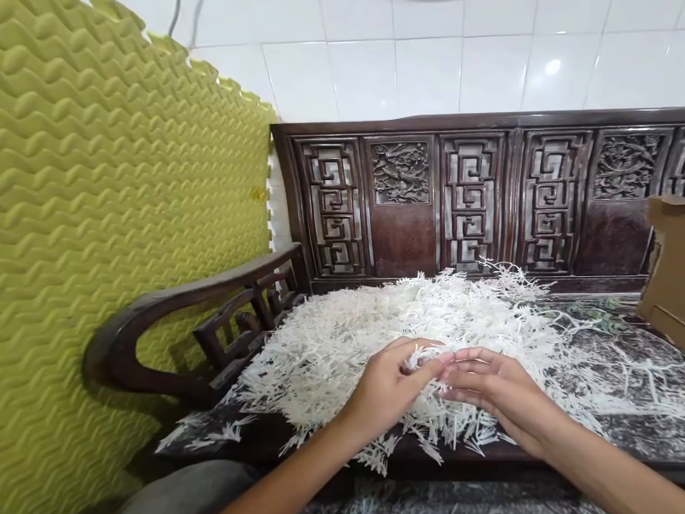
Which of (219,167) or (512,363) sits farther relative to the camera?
(219,167)

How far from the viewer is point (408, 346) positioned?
0.283 metres

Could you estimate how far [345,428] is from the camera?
0.236 meters

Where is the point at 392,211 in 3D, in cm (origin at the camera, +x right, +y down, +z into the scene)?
(13.7, -16.6, 71.8)

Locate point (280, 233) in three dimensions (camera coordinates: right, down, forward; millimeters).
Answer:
(-191, -104, 963)

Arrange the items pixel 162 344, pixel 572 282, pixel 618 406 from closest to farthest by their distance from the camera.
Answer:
1. pixel 618 406
2. pixel 162 344
3. pixel 572 282

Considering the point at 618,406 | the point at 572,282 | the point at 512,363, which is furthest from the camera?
the point at 572,282

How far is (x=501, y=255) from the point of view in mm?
673

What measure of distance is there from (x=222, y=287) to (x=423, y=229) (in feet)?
1.600

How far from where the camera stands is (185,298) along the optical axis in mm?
480

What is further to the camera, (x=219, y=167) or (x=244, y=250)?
(x=244, y=250)

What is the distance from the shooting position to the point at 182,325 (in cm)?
61.4

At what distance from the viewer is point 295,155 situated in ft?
2.471

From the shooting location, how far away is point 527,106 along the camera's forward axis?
5.150ft

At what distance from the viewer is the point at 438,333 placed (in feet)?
1.681

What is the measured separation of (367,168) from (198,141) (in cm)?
36.3

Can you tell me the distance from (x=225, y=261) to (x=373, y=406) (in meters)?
0.587

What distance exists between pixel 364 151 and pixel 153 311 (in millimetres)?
603

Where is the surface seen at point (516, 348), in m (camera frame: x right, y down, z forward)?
(0.316, 0.226, 0.426)

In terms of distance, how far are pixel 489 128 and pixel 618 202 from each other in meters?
0.439

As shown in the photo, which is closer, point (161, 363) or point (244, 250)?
point (161, 363)

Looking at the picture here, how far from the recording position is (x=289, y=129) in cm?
72.1

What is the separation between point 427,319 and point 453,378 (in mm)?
308
